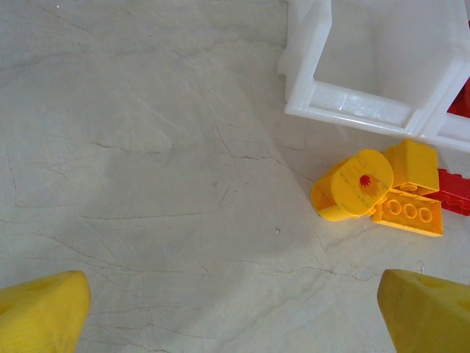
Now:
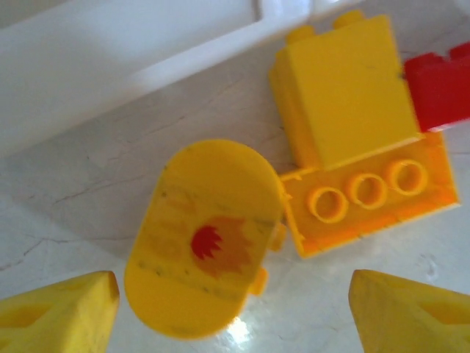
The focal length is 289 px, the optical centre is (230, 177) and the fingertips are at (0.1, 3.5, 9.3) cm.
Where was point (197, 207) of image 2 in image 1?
[366, 168]
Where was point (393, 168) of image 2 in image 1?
[421, 208]
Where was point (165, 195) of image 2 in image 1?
[358, 158]
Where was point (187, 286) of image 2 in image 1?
[353, 192]
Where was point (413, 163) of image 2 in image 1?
[428, 210]
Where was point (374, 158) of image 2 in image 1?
[416, 200]
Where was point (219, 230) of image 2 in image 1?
[370, 179]
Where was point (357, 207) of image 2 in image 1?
[404, 214]
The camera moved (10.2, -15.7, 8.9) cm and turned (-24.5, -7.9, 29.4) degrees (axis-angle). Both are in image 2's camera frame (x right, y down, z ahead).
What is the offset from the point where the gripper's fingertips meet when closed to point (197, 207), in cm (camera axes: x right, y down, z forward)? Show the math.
In image 1: (366, 168)
Lens distortion: small
With the camera's turn undone = (366, 168) rotated by (24.5, 7.9, -29.4) degrees = (383, -68)
Shift in y = -68 − 207 = -275 px
Pixels from centre = -68 − 177 = -245 px
Depth = (focal length × move down − pixels from centre × move ahead) ÷ shift = (289 × (-15.7) − (-245) × 8.9) ÷ (-275) = (-4537.3 − (-2180.5)) ÷ (-275) = -2356.8 ÷ (-275) = 8.6 cm
Right of the camera = (x − centre x) × depth ÷ focal length = (197 − 230) × 8.6 ÷ 289 = -1.0 cm
Down from the camera = (y − centre y) × depth ÷ focal length = (207 − 177) × 8.6 ÷ 289 = 0.9 cm
Offset = (right, down, depth) − fingertips = (-1.0, 0.9, 8.6) − (0.1, 3.5, 9.3) = (-1.1, -2.6, -0.7) cm
Would closing now pinch that exact spot? no
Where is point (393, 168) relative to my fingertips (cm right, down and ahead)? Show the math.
In image 1: (421, 208)
Lens distortion: small
With the camera's turn undone = (421, 208) rotated by (24.5, 7.9, -29.4) degrees = (467, -58)
Shift in y = -58 − 168 = -226 px
Pixels from centre = -58 − 177 = -235 px
Depth = (focal length × move down − pixels from centre × move ahead) ÷ shift = (289 × (-15.7) − (-235) × 8.9) ÷ (-226) = (-4537.3 − (-2091.5)) ÷ (-226) = -2445.8 ÷ (-226) = 10.8 cm
Right of the camera = (x − centre x) × depth ÷ focal length = (393 − 230) × 10.8 ÷ 289 = 6.1 cm
Down from the camera = (y − centre y) × depth ÷ focal length = (168 − 177) × 10.8 ÷ 289 = -0.3 cm
Offset = (right, down, depth) − fingertips = (6.1, -0.3, 10.8) − (0.1, 3.5, 9.3) = (6.0, -3.8, 1.5) cm
Would closing now pinch that exact spot? no
